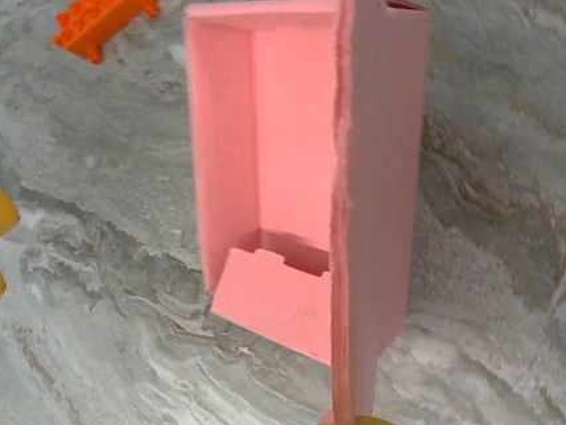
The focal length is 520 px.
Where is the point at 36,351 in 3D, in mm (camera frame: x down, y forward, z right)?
(112, 427, -197)

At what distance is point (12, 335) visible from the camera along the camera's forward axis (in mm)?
447

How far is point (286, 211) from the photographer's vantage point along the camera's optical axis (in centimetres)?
29.1

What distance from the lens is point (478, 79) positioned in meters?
0.269

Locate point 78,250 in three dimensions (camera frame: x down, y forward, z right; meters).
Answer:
(0.030, 0.420, -0.158)

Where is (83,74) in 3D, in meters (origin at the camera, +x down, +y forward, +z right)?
(-0.112, 0.451, -0.162)

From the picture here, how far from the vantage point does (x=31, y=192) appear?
465 millimetres

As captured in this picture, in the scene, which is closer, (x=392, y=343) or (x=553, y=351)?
(x=553, y=351)

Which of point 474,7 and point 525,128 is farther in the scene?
point 474,7

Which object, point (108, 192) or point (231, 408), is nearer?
point (231, 408)

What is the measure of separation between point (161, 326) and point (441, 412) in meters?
0.199

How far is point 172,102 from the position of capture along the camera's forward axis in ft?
1.280

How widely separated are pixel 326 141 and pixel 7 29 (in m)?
0.404

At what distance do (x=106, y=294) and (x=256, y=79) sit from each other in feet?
0.693

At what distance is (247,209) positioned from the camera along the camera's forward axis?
29.6 cm

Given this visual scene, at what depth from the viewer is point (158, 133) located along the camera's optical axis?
1.287 ft

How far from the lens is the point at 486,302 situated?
0.809 feet

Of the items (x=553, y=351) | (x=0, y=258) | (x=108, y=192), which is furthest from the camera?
(x=0, y=258)

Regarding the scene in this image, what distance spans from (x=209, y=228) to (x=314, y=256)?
0.059 metres

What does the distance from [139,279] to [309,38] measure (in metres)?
0.216

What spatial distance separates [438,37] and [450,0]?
0.021m

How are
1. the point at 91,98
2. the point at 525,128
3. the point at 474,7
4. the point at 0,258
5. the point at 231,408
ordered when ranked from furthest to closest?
the point at 0,258 → the point at 91,98 → the point at 231,408 → the point at 474,7 → the point at 525,128

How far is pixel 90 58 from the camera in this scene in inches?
17.37
